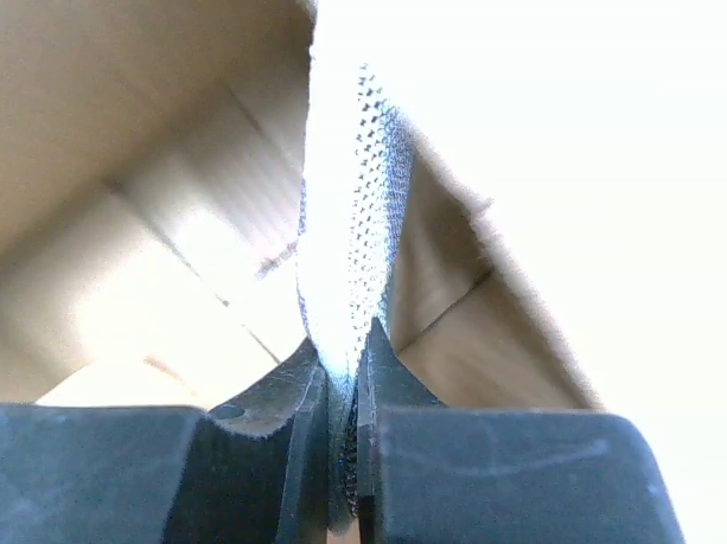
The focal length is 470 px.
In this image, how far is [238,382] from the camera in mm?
282

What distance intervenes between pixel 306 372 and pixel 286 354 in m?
0.199

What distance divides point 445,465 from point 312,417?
0.145 feet

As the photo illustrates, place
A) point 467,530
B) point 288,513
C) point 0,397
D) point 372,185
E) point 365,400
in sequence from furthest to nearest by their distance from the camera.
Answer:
1. point 0,397
2. point 372,185
3. point 365,400
4. point 288,513
5. point 467,530

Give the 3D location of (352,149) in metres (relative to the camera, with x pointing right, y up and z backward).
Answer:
(-0.002, 0.026, -0.100)

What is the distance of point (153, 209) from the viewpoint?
0.261 meters

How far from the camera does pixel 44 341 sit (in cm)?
24.9

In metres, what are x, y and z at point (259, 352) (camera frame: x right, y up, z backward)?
(-0.064, -0.049, -0.285)

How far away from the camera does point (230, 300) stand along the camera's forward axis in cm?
27.8

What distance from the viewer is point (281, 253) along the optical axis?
0.285 m

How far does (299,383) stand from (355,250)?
0.110ft

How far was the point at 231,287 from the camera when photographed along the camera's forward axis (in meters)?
0.277

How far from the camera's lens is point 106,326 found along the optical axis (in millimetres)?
258

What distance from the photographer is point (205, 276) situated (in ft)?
0.893

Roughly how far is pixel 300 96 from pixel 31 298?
187 mm

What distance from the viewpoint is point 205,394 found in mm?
276

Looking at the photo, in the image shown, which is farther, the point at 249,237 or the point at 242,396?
the point at 249,237

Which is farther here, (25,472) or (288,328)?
(288,328)

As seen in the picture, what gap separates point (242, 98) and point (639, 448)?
11.01 inches

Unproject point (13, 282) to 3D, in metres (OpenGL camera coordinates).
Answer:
(-0.183, -0.006, -0.243)

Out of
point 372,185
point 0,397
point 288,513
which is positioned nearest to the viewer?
point 288,513

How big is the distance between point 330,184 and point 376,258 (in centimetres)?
3.6

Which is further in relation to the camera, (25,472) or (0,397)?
(0,397)
